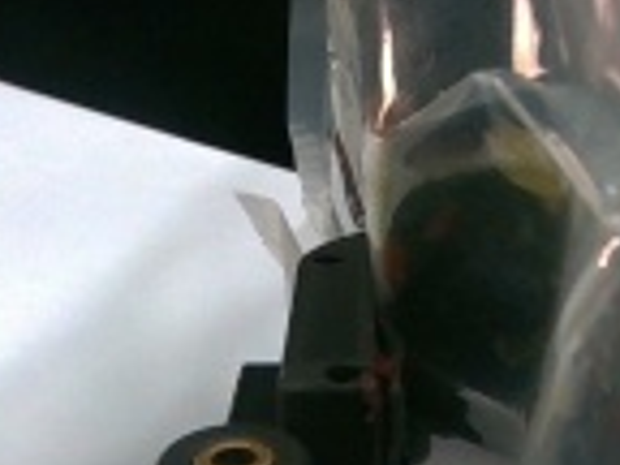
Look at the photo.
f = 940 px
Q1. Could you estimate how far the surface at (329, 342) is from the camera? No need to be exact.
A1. ~3 inches

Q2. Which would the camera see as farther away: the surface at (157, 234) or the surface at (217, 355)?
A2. the surface at (157, 234)

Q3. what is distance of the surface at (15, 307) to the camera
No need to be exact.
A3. ~17 inches

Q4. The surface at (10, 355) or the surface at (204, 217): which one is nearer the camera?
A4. the surface at (10, 355)

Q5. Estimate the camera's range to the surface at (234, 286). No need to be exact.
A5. ~18 inches

